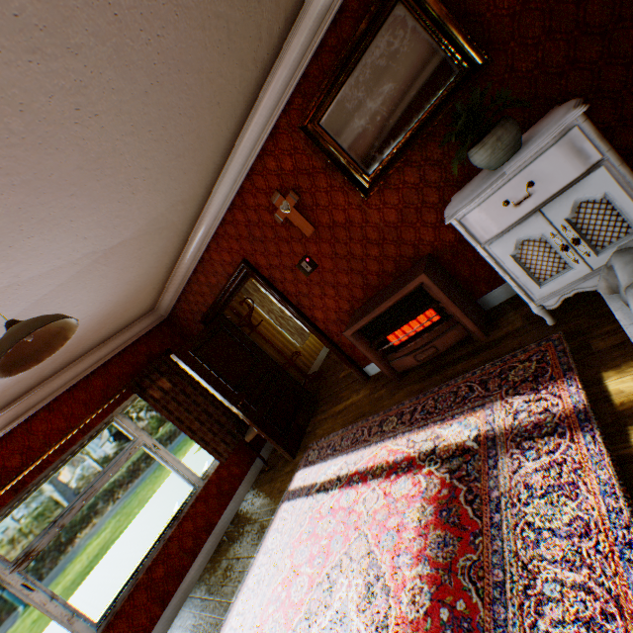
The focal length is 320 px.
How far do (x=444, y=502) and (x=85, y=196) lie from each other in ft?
10.6

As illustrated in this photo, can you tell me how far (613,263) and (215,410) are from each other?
207 inches

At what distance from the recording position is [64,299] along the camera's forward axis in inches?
121

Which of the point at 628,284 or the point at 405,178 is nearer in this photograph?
the point at 628,284

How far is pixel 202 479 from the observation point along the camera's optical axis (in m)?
4.81

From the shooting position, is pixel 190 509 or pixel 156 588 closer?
pixel 156 588

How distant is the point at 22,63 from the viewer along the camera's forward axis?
4.54 ft

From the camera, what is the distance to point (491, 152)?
7.16 feet

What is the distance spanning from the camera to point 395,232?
338 cm

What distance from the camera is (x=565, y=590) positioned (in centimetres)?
130

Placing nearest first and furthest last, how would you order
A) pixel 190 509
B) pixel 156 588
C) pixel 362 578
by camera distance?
1. pixel 362 578
2. pixel 156 588
3. pixel 190 509

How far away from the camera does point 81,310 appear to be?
350 centimetres

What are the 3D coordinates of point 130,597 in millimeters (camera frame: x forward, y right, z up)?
(3662, -2157, -3256)

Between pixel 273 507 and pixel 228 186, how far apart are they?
13.0 feet

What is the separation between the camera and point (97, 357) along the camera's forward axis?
15.4 feet

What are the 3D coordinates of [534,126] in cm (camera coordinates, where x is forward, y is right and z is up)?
(239, 164, 144)

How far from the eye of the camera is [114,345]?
4.91 meters

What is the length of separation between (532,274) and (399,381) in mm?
1881

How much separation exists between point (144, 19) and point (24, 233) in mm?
1506

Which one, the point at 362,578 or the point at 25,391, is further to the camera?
the point at 25,391

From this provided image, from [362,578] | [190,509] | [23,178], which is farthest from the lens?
[190,509]

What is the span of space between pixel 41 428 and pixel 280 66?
4.94 metres

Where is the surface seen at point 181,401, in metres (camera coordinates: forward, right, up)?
(5.04, -2.15, -1.35)
